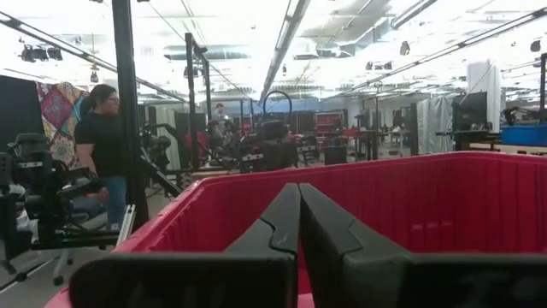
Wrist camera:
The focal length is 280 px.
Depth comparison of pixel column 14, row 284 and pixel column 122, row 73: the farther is pixel column 14, row 284.
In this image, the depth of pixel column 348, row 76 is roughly 5.2 meters.
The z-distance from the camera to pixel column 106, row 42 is 4.0 meters.
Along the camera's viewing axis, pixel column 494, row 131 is 3.5 meters out.
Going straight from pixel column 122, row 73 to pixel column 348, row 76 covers 5.0 meters.
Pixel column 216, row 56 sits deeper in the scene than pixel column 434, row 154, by 4.3 meters.
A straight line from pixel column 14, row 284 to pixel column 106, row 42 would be 3.2 meters long.
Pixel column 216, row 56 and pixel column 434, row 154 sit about 4.8 meters from each other.
